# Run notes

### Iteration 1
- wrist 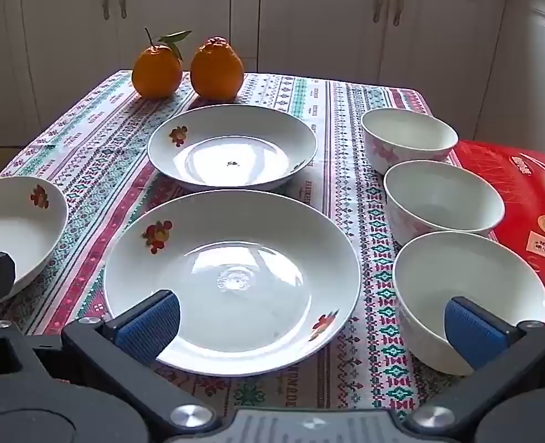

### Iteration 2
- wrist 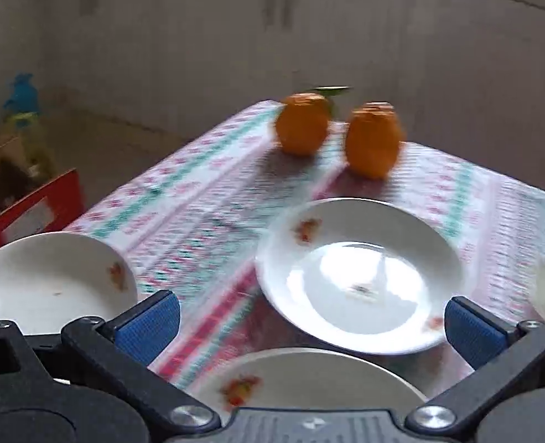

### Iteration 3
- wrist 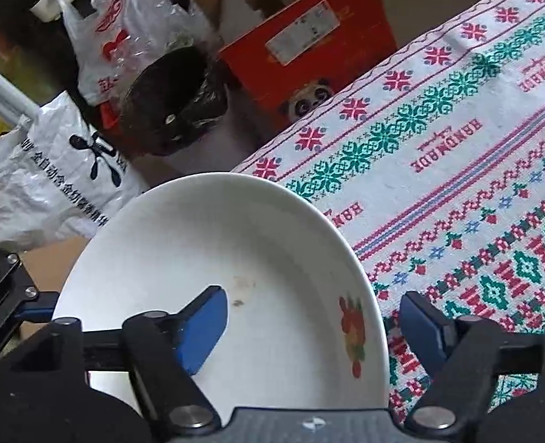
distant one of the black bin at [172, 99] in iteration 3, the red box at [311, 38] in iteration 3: the black bin
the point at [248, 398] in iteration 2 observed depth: 25.6cm
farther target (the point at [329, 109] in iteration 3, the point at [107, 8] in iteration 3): the point at [107, 8] in iteration 3
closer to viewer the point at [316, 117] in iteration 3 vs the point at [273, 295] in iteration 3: the point at [273, 295] in iteration 3
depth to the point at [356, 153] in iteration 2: 47.8cm
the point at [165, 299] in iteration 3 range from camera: 19.0cm
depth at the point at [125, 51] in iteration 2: 140.1cm
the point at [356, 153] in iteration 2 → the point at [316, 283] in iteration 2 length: 19.1cm
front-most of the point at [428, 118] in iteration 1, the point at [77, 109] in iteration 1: the point at [428, 118] in iteration 1
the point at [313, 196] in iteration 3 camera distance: 20.0cm
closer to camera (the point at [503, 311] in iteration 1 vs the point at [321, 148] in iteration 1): the point at [503, 311] in iteration 1
